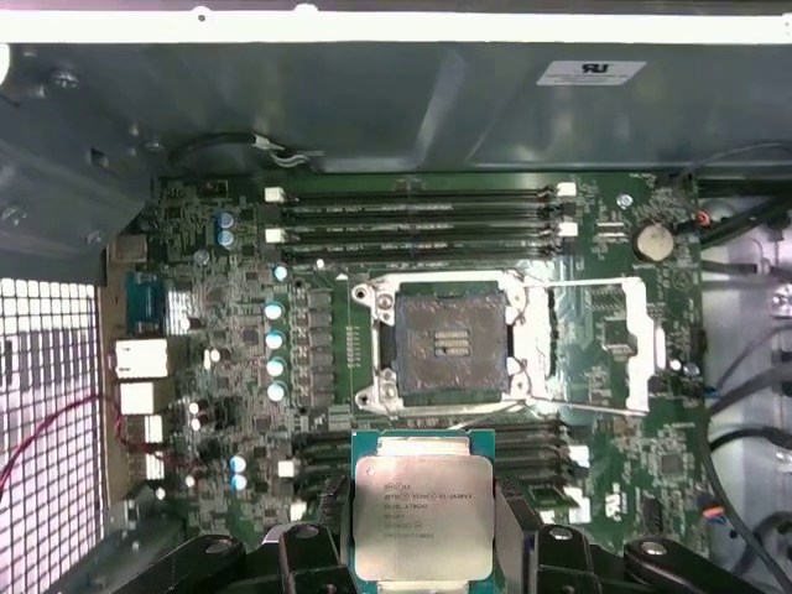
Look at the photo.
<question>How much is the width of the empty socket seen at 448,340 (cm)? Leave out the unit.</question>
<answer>5.9</answer>
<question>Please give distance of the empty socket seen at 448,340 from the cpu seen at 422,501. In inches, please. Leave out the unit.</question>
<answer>4.7</answer>
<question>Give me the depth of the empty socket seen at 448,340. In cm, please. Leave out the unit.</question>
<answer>25.9</answer>
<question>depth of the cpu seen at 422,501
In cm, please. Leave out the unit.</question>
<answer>14.9</answer>
